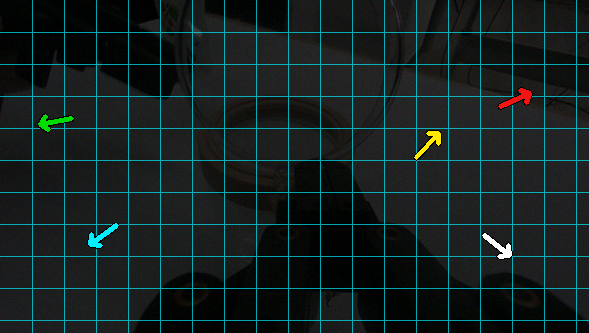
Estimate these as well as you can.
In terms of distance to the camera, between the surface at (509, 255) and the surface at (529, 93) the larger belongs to the surface at (529, 93).
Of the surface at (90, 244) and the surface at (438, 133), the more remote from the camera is the surface at (438, 133).
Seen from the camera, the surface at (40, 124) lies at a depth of 30.4 centimetres.
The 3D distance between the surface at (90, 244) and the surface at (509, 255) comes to 29.4 centimetres.
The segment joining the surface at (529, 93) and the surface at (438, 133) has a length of 217.8 centimetres.
